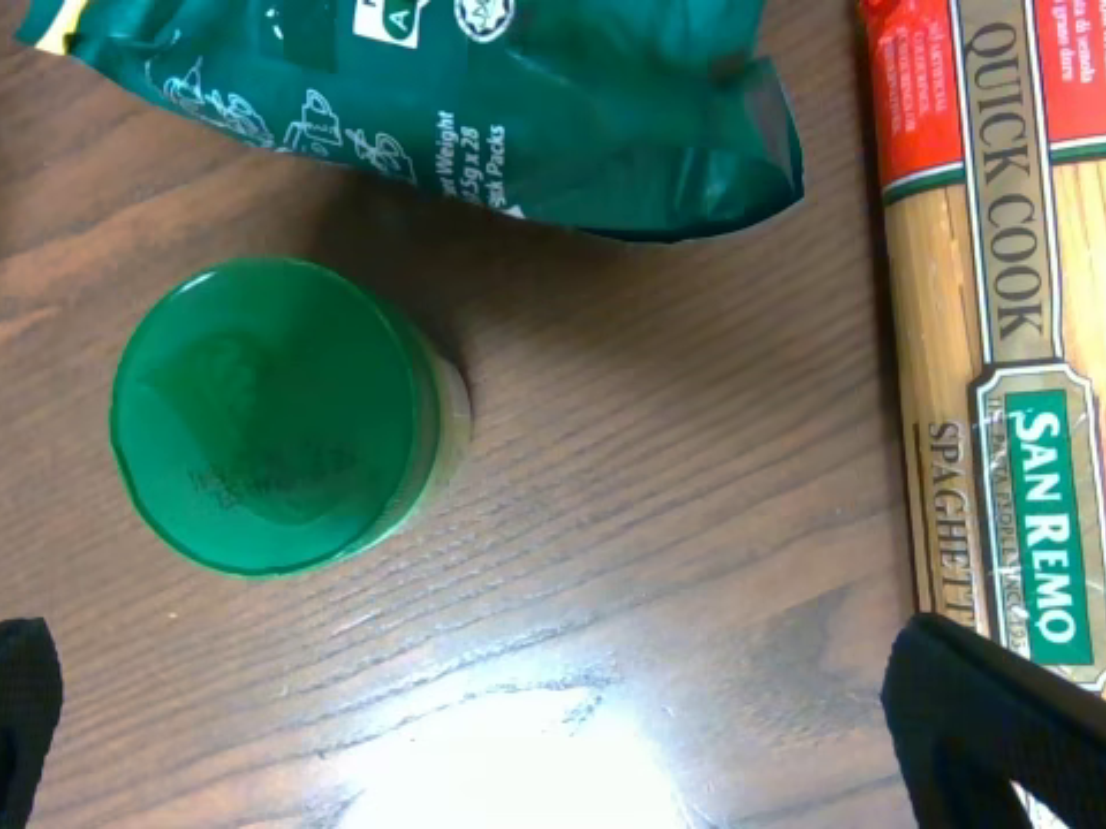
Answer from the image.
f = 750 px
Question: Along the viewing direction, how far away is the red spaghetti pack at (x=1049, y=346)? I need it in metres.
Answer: ~0.180 metres

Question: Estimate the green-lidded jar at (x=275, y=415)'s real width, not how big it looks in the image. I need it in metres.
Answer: ~0.068 metres

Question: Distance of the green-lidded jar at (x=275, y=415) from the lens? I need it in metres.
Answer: ~0.149 metres

